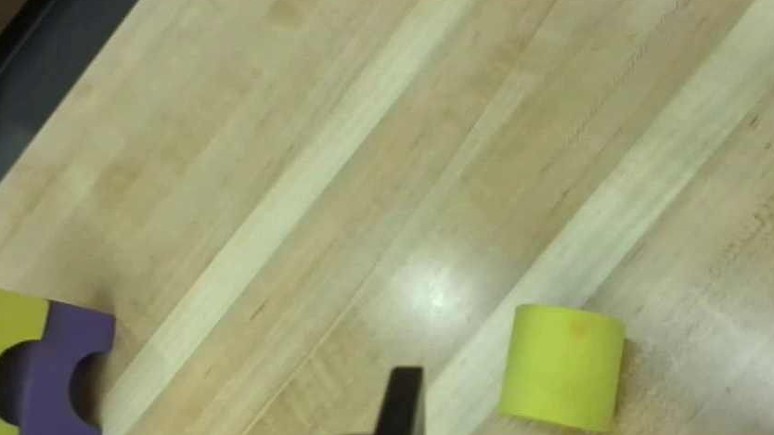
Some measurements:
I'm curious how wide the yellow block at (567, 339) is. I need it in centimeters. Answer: Looks like 4cm.
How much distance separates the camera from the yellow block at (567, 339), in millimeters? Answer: 213mm.
